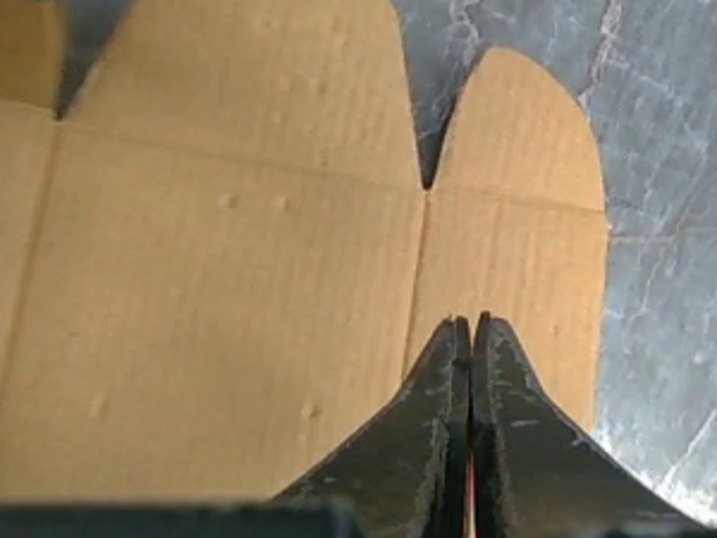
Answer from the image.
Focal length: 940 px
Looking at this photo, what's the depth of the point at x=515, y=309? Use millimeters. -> approx. 245 mm
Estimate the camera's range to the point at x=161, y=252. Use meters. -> approx. 0.236 m
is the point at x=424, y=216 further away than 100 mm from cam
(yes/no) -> yes
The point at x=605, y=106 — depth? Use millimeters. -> approx. 260 mm
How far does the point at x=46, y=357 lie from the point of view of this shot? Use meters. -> approx. 0.229 m
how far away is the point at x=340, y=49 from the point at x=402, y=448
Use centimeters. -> approx. 17.1 cm
